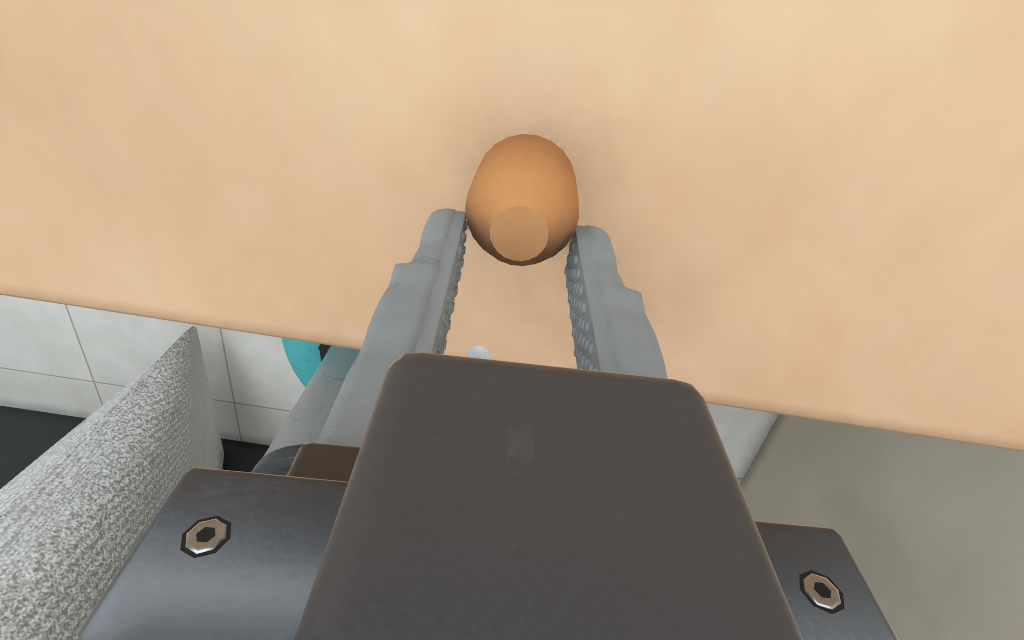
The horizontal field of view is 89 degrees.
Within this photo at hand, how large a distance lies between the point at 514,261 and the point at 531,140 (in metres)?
0.042

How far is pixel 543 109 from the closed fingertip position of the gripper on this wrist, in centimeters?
6.5

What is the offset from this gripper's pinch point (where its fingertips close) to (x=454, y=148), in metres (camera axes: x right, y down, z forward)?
(-0.025, -0.044, 0.043)

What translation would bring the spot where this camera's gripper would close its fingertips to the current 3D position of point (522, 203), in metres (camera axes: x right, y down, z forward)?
(0.001, -0.006, -0.028)

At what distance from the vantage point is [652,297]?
24.1 centimetres

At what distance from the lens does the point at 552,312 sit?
9.77 inches

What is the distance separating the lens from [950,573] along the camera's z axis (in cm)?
76.4

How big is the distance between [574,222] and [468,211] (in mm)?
31

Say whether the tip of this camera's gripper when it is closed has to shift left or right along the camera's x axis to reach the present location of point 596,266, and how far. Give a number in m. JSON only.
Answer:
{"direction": "right", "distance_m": 0.021}

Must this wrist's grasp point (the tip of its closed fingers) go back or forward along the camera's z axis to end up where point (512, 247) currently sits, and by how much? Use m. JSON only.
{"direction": "back", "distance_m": 0.022}

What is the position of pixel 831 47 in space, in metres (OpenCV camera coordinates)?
(0.111, -0.095, 0.183)

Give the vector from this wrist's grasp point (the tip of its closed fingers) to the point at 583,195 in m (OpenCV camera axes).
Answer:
(0.028, -0.027, 0.050)

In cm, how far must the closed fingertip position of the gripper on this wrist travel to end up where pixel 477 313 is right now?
8.9

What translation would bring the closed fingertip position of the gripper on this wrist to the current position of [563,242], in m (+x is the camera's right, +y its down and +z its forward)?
(0.013, 0.002, -0.013)

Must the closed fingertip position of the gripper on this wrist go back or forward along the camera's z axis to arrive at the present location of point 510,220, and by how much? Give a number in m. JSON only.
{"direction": "back", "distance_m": 0.026}

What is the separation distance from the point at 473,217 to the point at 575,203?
0.030 meters

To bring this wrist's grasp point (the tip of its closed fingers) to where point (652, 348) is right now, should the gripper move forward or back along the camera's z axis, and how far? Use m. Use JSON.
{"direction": "back", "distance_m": 0.056}

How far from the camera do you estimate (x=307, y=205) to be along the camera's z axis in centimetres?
22.7

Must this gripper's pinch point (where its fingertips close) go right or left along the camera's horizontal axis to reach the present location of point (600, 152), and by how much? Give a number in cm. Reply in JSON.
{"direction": "right", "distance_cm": 3.3}

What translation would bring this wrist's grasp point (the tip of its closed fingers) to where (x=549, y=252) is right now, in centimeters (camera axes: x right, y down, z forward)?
(0.9, 0.5, -1.7)
